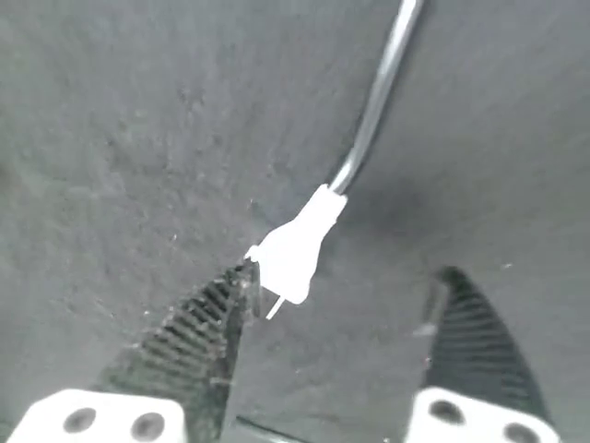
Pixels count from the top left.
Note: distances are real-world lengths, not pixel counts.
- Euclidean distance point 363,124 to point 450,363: 2.7 inches
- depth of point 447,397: 3.0 inches
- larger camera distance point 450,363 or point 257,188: Point 257,188
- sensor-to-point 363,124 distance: 4.9 inches
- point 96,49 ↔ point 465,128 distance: 4.2 inches
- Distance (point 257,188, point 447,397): 3.3 inches
